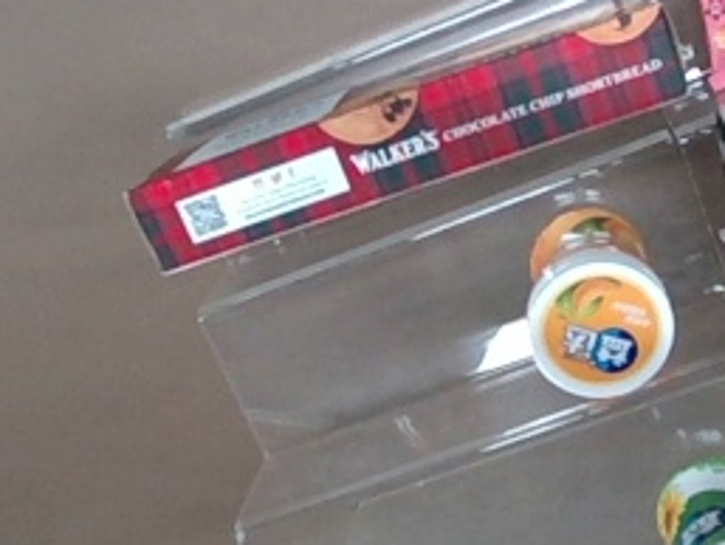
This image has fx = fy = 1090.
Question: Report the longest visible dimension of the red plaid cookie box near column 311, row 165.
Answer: 23.6 cm

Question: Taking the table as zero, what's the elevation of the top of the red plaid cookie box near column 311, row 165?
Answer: 11.4 cm

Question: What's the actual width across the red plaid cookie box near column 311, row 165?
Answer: 4.2 cm

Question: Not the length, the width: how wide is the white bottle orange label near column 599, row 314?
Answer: 5.0 cm

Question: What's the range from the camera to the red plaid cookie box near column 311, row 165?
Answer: 45.2 cm

